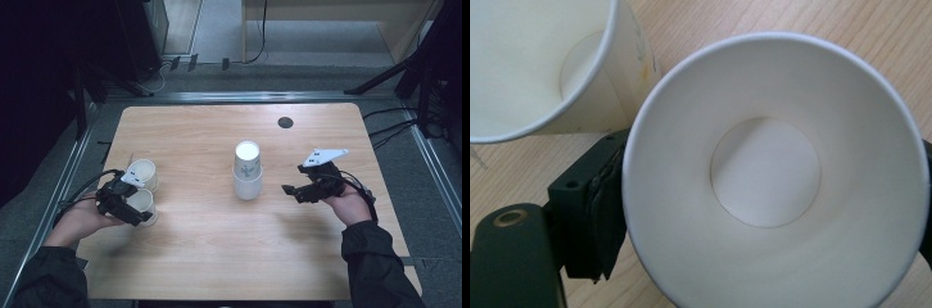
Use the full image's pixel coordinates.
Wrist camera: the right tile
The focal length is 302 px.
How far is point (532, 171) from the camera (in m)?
0.16
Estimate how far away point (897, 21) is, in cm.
15.3
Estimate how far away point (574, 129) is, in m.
0.09
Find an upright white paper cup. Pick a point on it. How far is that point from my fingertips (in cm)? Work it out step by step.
Where the fingertips would meet: pixel (753, 146), depth ≈ 11.2 cm
Upright white paper cup: pixel (773, 183), depth ≈ 14.0 cm
Forward = object depth − fingertip depth = 14.0 − 11.2 = 2.8 cm
Right of the fingertips ≈ 1.2 cm
Down from the fingertips ≈ 1.8 cm
Straight-line distance = √(forward² + right² + down²) = √(2.8² + 1.2² + 1.8²) = 3.5 cm
